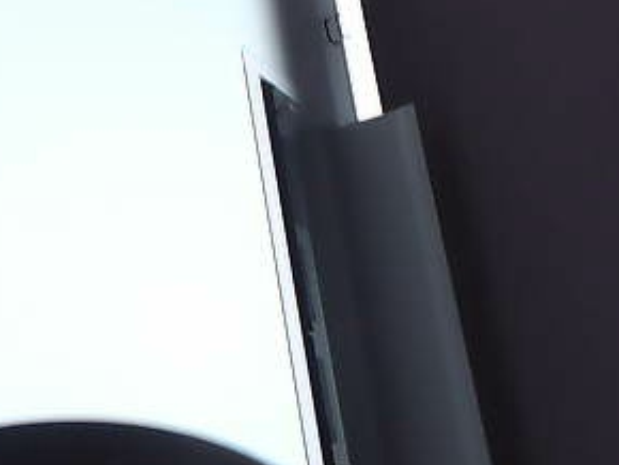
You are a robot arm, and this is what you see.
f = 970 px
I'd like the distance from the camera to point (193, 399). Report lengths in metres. 0.382m
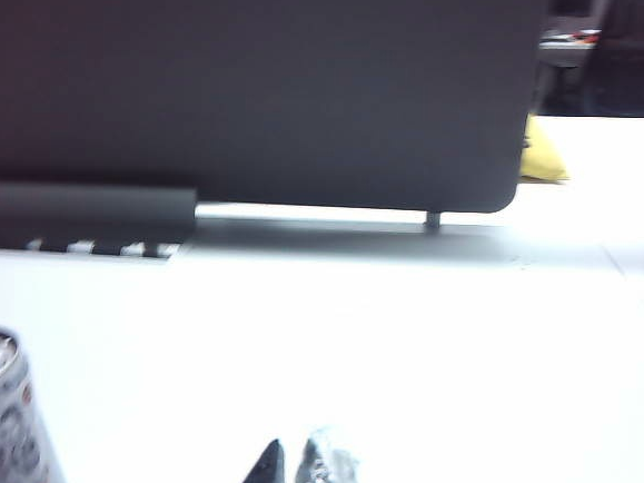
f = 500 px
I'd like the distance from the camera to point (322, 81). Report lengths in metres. 0.600m
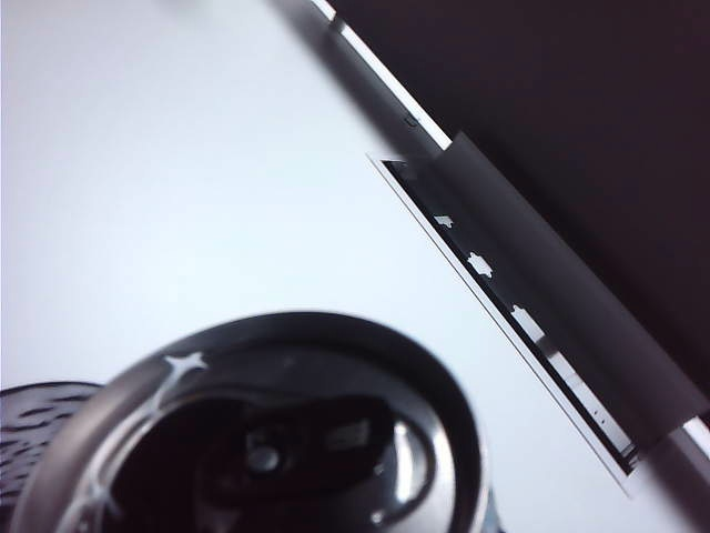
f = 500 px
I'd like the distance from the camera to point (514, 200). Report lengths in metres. 0.539m
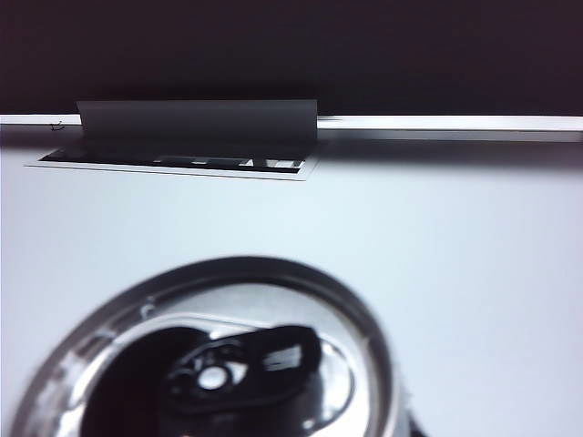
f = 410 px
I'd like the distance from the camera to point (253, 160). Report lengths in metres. 0.493m
